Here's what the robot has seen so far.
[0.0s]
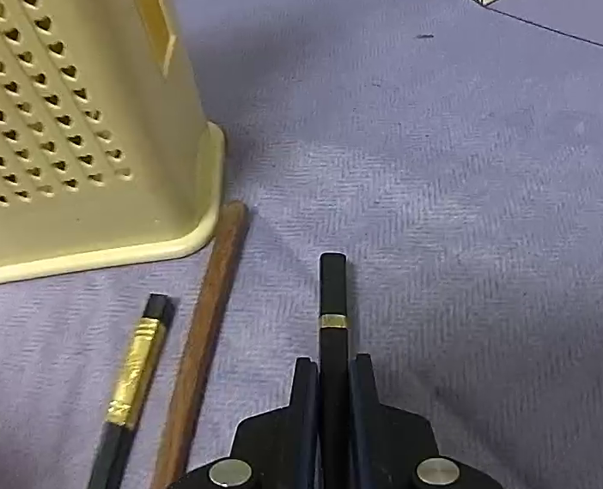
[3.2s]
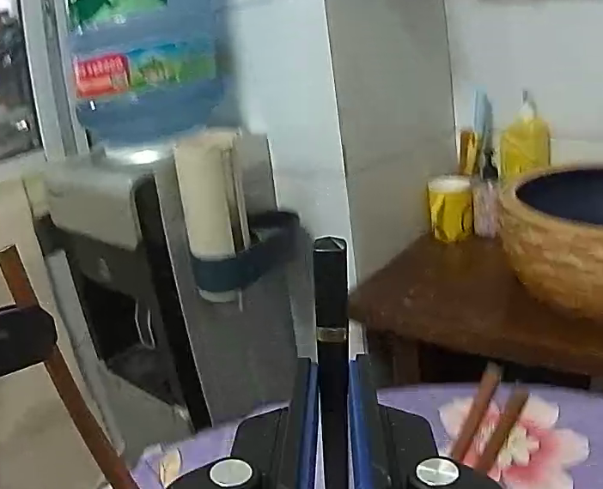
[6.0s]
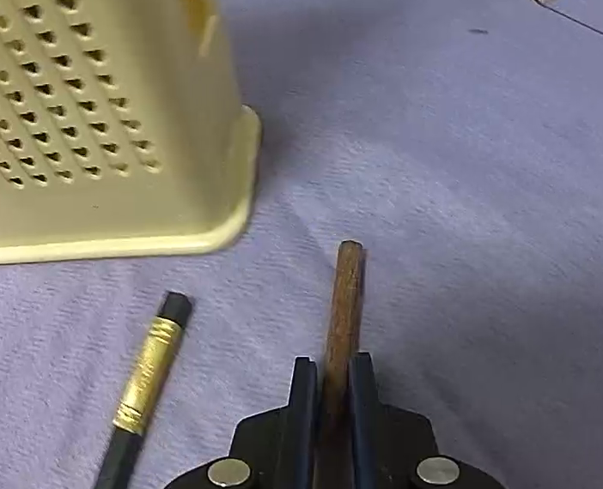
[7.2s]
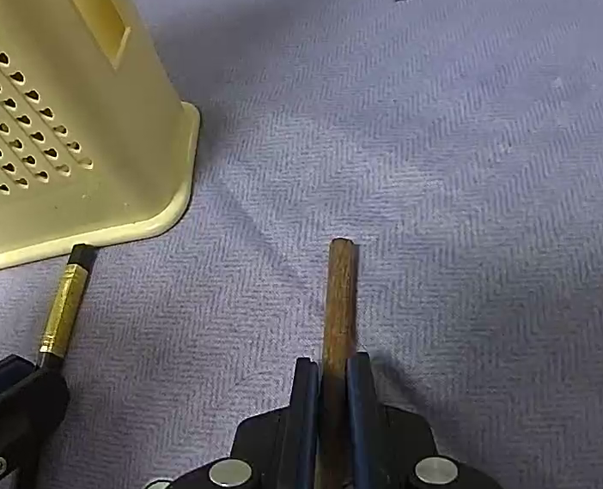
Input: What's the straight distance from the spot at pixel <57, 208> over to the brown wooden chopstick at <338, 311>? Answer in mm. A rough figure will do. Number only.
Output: 100
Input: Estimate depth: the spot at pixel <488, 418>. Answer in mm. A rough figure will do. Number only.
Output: 113
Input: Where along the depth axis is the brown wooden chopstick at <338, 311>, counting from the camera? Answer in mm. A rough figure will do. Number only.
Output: 136
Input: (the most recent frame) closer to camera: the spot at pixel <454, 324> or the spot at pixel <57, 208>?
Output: spot at pixel <454, 324>
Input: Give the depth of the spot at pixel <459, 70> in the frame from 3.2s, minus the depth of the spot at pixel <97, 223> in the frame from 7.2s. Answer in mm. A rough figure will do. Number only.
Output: 866
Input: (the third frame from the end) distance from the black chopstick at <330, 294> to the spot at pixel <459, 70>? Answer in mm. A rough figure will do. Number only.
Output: 1049
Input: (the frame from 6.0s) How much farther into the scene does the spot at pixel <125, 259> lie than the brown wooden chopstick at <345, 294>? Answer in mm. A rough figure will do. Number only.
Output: 22
